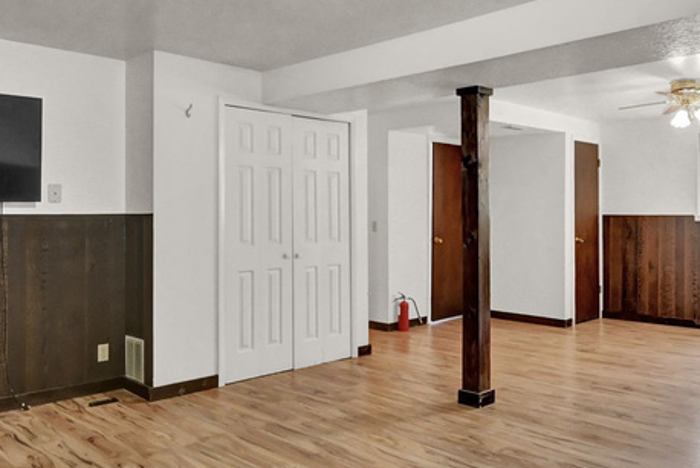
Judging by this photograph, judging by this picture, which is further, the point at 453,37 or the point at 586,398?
the point at 586,398

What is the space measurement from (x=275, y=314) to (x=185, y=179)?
4.34 ft

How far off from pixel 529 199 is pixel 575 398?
3.52 meters

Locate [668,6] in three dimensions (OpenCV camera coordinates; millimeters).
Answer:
(1421, -1011, 2674)

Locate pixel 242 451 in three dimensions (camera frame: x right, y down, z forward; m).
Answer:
(-0.57, 1.19, 3.66)

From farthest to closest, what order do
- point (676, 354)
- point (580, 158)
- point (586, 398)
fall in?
point (580, 158)
point (676, 354)
point (586, 398)

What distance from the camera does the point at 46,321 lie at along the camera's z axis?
4720mm

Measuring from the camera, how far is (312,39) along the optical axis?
13.7ft

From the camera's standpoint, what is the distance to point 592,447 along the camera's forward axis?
353 centimetres

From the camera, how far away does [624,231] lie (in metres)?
7.69

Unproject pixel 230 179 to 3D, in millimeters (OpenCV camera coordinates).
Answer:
(-898, -431, 4991)

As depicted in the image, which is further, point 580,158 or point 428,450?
point 580,158

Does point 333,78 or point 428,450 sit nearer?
point 428,450

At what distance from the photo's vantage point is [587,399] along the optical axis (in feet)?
14.6

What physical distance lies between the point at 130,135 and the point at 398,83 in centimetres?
212

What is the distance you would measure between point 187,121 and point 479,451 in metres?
3.05

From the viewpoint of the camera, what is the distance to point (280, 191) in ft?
17.4

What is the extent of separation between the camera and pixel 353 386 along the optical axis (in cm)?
495

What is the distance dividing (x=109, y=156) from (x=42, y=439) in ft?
6.62

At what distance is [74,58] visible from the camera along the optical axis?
4730 mm

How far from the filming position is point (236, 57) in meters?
4.72

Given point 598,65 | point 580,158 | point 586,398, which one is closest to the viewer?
point 598,65

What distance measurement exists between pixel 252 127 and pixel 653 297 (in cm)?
528
